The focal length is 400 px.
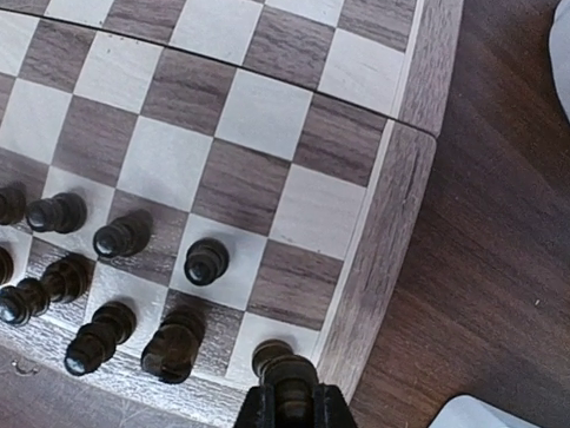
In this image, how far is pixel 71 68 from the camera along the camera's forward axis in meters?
0.138

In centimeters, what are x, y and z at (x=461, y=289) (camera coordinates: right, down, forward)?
(8.8, 3.9, 18.5)

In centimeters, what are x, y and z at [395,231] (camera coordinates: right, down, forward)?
(4.3, 0.7, 15.3)

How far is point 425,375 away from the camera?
18.5cm

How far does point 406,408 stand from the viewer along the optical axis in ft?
0.608

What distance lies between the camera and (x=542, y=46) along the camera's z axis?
18.5 centimetres

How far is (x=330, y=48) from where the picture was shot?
5.82 inches

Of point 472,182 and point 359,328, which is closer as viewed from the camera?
point 359,328

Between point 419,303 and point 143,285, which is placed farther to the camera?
point 419,303

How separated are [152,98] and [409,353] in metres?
0.164

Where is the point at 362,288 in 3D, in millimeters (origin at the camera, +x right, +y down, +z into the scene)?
(30, 29, 153)

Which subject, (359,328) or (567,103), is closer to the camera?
(359,328)

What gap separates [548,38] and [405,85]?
0.124m

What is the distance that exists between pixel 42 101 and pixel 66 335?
96 mm

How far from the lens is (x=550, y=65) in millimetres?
186

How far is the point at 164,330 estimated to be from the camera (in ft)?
0.418

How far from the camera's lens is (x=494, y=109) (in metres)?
0.183

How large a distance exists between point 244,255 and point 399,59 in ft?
0.328

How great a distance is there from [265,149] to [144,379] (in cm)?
10.5

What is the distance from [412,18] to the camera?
151 millimetres

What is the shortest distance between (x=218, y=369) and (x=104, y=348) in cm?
5.0
